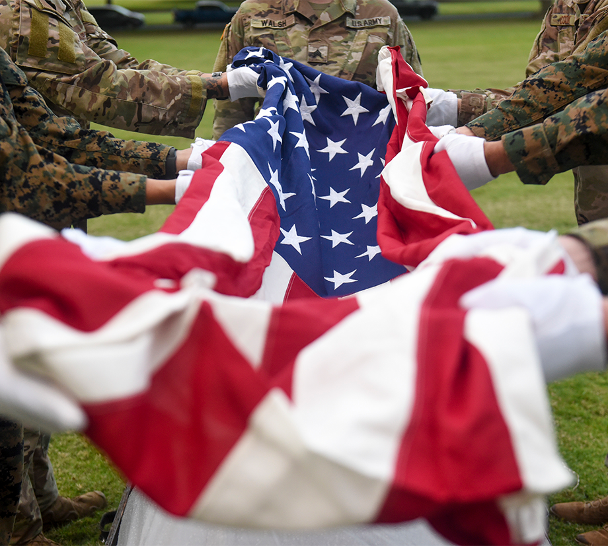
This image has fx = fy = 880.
[INFO] the camouflage uniform sleeve seen at (85, 139) range from camera: 2.0 m
[INFO] the white glove seen at (466, 158) vs the american flag seen at (321, 172) nearer: the white glove
[INFO] point-to-point distance the white star on flag seen at (278, 187)–point (160, 170): 0.3 m
